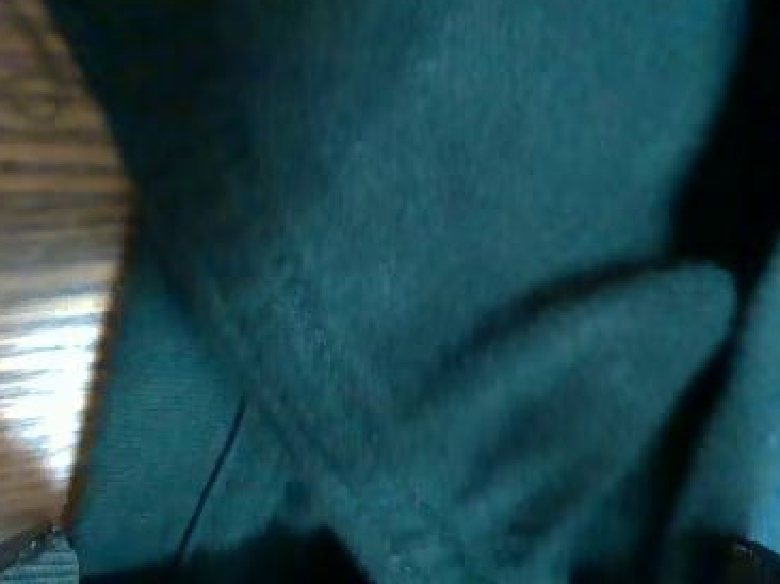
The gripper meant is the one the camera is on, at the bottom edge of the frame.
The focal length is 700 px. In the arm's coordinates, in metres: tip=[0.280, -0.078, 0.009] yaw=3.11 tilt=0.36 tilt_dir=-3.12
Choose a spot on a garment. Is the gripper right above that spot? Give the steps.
Garment: pixel (602, 286)
Going straight down, the gripper lands at: (373, 528)
Offset right in the image ~ 0.035 m
Offset up in the image ~ 0.034 m
Image right, in the arm's axes = (cos(yaw), sin(yaw)) = (cos(3.11), sin(3.11)) = (-1.000, 0.032)
Image up, in the arm's axes = (-sin(yaw), cos(yaw)) = (-0.032, -1.000)
Move = offset right * image right + offset up * image up = 0.035 * (-1.000, 0.032) + 0.034 * (-0.032, -1.000) = (-0.036, -0.033) m
Target = tip + move = (0.280, -0.078) + (-0.036, -0.033) = (0.244, -0.111) m
Distance to move = sqrt((-0.036)**2 + (-0.033)**2) = 0.049 m
Lined up (within 0.02 m)? 0.049 >= 0.02, so no
